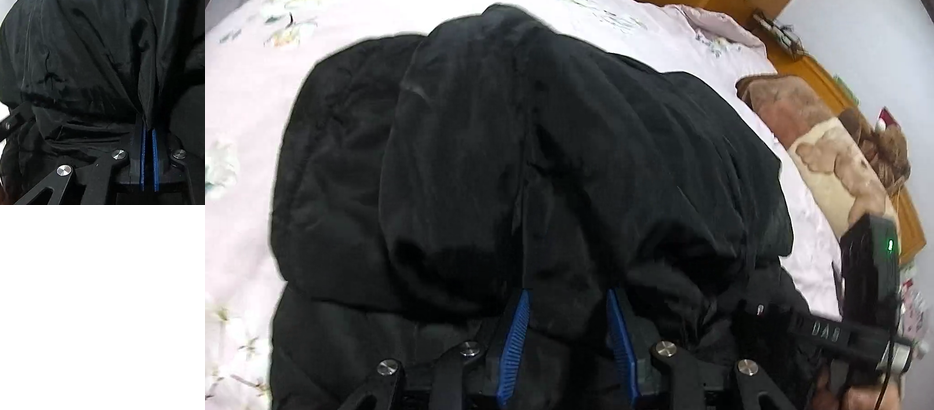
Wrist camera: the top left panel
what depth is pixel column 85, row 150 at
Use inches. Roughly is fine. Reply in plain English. Relative to the camera, pixel column 85, row 150 sits at a depth of 6 inches.
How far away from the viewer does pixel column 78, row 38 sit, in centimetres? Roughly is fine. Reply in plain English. In this image, the depth of pixel column 78, row 38 is roughly 12 centimetres.
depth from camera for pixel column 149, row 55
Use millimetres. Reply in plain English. The camera is separated from pixel column 149, row 55 by 98 millimetres.
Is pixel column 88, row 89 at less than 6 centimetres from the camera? no
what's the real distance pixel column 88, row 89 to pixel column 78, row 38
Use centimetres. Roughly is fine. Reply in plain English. The real-world distance between pixel column 88, row 89 and pixel column 78, row 38 is approximately 4 centimetres.
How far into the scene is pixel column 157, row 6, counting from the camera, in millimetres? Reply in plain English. From the lens, pixel column 157, row 6 is about 92 millimetres away.
